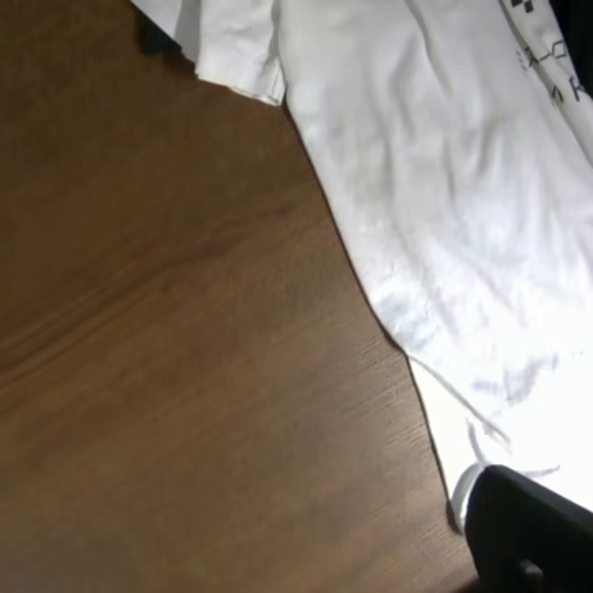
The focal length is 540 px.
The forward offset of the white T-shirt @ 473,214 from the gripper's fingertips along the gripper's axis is 28.1 cm.
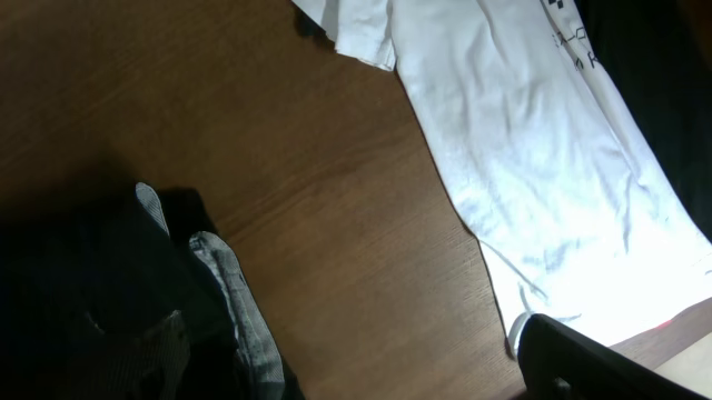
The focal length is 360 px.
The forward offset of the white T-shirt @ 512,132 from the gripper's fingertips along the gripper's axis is 28.4 cm.
